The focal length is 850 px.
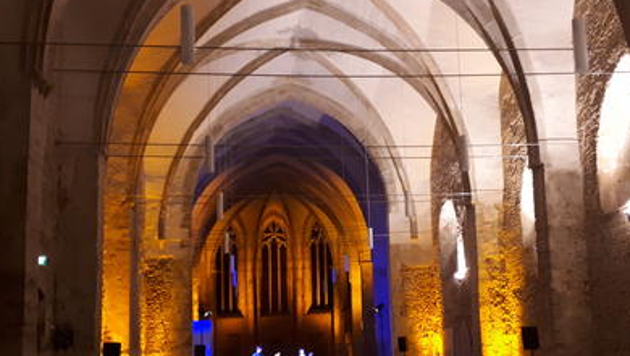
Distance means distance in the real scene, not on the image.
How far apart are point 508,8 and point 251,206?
28191 mm

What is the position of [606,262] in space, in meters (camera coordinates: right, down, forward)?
(4.82, 1.40, 13.90)

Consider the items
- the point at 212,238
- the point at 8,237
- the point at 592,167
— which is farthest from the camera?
the point at 212,238

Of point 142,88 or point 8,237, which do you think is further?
point 142,88

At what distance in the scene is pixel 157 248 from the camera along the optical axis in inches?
928

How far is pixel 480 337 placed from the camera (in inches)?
717

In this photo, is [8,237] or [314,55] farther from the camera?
[314,55]

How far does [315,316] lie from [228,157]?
45.5 feet

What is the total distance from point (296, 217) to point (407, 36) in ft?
79.4

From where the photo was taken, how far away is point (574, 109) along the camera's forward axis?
14.9 metres

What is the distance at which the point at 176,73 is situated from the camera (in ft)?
63.4

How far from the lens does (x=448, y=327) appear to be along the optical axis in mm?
22832

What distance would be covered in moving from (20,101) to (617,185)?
921 centimetres

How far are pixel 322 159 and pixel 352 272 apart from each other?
5.42 meters

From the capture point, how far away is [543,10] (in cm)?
1487

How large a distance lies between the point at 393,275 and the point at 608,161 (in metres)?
12.5

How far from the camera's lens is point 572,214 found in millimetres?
14499

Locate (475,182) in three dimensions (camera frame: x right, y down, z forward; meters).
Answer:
(3.58, 0.09, 18.82)

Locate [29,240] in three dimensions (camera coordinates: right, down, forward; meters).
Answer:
(-3.27, 0.72, 9.81)

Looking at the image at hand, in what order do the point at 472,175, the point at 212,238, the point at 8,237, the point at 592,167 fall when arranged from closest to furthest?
the point at 8,237, the point at 592,167, the point at 472,175, the point at 212,238

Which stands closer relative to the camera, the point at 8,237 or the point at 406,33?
the point at 8,237

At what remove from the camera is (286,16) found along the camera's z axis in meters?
21.2

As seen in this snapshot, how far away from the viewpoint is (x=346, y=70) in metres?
23.8
